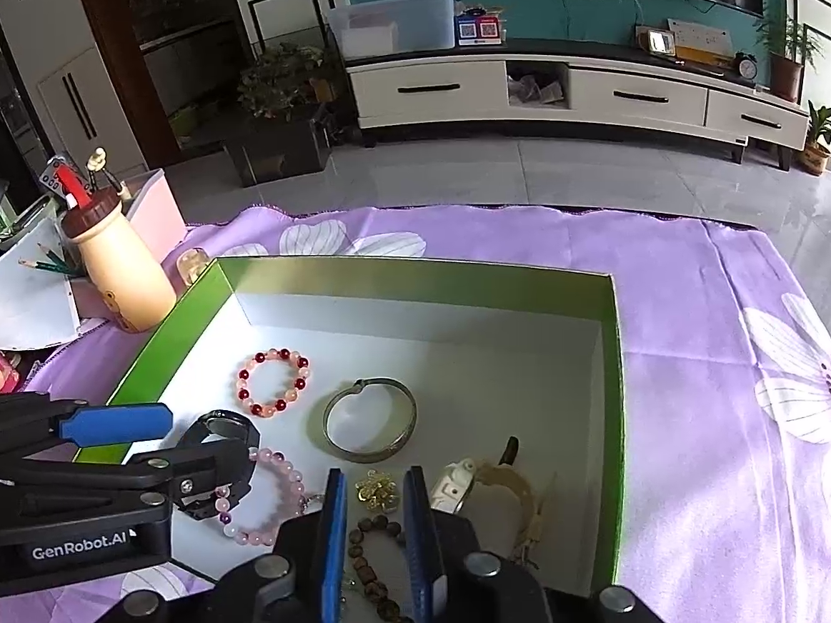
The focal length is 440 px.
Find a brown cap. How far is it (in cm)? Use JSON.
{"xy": [81, 219], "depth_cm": 30.5}
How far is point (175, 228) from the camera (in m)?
0.494
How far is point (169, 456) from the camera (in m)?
0.142
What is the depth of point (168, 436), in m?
0.286
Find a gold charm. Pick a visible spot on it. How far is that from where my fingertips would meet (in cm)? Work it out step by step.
Where the fingertips would meet: at (382, 491), depth ≈ 12.9 cm
Gold charm: at (375, 490), depth ≈ 23.8 cm
Ahead = object depth − fingertip depth = 23.8 − 12.9 = 10.9 cm
Right of the fingertips ≈ -0.3 cm
Down from the fingertips ≈ 3.0 cm
Straight-line distance = √(ahead² + right² + down²) = √(10.9² + (-0.3)² + 3.0²) = 11.3 cm
